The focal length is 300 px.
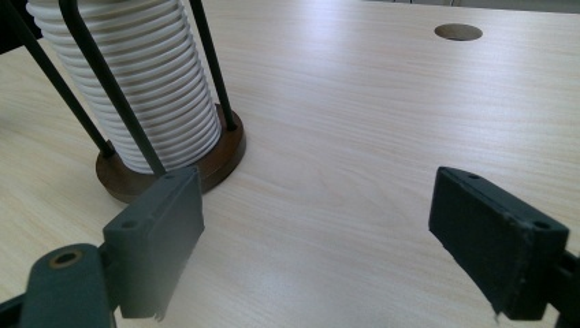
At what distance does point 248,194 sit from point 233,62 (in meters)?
0.193

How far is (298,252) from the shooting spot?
159 millimetres

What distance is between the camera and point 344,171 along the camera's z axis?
0.198 metres

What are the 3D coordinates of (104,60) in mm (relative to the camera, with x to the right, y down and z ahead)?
(-81, -45, 129)

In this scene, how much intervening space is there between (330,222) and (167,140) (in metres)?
0.108

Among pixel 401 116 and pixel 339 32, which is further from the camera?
pixel 339 32

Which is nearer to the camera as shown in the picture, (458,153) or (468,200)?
(468,200)

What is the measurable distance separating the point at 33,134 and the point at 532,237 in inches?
13.51

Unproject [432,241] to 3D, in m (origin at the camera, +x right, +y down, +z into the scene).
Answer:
(0.076, 0.041, 0.156)

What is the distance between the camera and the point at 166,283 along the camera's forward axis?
0.074 meters

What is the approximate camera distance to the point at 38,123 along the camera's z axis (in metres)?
0.273

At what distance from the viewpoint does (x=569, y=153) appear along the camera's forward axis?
0.191 m

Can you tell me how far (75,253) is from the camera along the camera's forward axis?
0.202 ft

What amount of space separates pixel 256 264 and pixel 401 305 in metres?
0.073

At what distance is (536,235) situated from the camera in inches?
2.40

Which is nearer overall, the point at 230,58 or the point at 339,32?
the point at 230,58

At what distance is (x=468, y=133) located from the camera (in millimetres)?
214

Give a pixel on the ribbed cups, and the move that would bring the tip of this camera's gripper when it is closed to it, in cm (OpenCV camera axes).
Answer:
(137, 82), offset (-8.7, -4.8, 4.0)
